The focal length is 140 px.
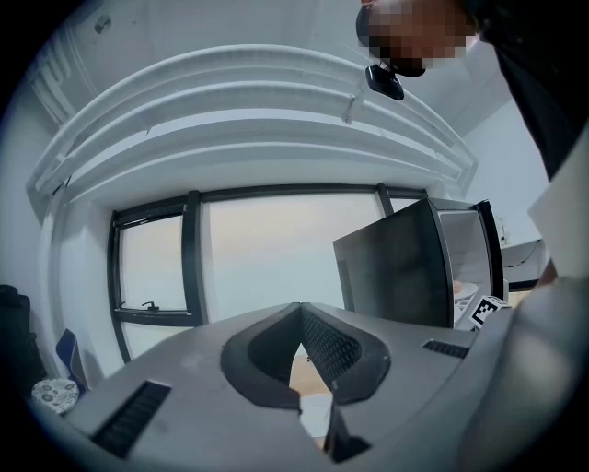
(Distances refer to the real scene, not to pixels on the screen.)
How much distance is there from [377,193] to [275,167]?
102.3cm

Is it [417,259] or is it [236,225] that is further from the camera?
[236,225]

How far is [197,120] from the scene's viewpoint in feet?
1.850

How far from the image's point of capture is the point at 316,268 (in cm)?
96.4

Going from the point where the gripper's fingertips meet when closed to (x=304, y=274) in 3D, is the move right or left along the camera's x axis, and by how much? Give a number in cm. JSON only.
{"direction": "right", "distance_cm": 4.5}

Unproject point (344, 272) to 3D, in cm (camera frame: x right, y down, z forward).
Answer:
(15.2, 11.6, 41.8)

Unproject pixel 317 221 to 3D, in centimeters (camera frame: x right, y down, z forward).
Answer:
(15.7, -10.7, 105.4)

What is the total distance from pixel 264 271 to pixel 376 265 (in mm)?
756

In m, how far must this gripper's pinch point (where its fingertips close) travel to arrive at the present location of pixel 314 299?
0.896

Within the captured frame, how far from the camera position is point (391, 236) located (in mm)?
234

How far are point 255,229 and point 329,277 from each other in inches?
24.73

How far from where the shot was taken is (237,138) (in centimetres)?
75.6

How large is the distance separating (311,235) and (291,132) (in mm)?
737

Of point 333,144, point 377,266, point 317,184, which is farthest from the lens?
point 317,184

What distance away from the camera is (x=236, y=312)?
2.653ft

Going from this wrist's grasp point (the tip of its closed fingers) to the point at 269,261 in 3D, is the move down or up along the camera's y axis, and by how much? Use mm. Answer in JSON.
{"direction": "down", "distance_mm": 121}

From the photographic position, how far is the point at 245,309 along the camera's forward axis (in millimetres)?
824

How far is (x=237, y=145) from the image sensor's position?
752mm

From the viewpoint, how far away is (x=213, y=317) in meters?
0.774

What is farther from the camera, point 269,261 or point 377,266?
point 269,261

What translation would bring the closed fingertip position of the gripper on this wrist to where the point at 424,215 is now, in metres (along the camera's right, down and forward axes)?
(0.185, -0.084, 0.054)

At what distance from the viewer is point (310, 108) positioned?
0.626 m

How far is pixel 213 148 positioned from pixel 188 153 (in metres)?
0.173

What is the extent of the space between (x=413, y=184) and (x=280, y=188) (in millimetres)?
1536

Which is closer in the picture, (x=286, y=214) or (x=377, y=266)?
(x=377, y=266)

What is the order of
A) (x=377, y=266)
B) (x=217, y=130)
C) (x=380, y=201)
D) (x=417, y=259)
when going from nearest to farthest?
(x=417, y=259) < (x=377, y=266) < (x=217, y=130) < (x=380, y=201)

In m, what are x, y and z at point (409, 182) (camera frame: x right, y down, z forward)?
(1.252, -0.593, 1.228)
